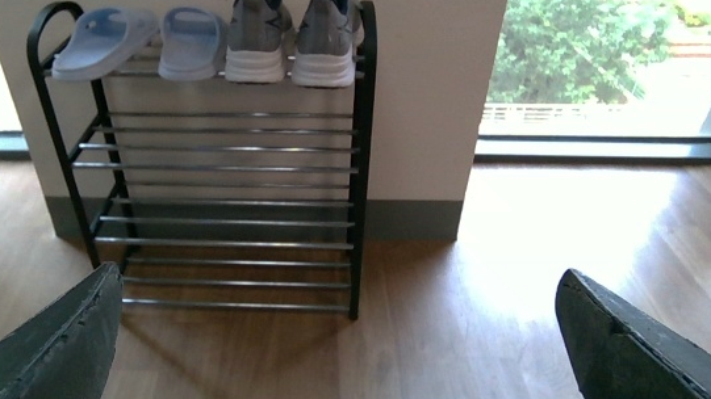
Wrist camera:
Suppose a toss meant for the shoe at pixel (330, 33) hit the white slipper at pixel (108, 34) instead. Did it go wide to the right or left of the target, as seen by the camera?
left
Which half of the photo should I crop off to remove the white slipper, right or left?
left
